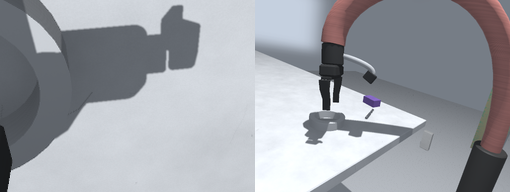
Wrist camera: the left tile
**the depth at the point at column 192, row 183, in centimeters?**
Relative to the camera, the point at column 192, row 183 sits at a depth of 26.9 cm.

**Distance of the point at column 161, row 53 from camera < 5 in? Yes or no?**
no

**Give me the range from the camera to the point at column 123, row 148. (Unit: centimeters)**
The camera is separated from the point at column 123, row 148 by 23.5 cm.

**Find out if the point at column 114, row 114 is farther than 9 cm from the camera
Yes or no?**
yes

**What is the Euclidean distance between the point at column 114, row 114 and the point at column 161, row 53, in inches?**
Going straight from the point at column 114, row 114 to the point at column 161, row 53 covers 1.8 in.

